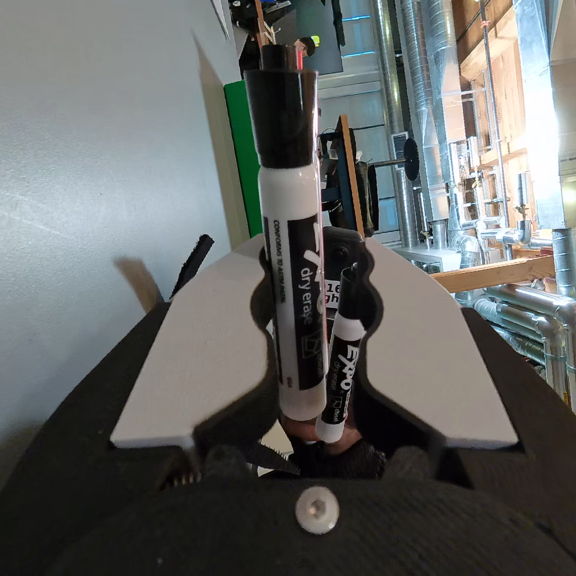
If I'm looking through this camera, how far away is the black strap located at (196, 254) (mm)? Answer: About 187 mm.
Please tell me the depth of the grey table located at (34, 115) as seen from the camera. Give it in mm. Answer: 117 mm, roughly.
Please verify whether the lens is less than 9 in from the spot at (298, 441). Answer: no
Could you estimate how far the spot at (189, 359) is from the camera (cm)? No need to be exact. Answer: It's about 8 cm away.
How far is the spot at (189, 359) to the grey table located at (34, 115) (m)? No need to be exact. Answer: 0.10 m or so.
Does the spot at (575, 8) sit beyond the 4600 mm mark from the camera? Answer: no
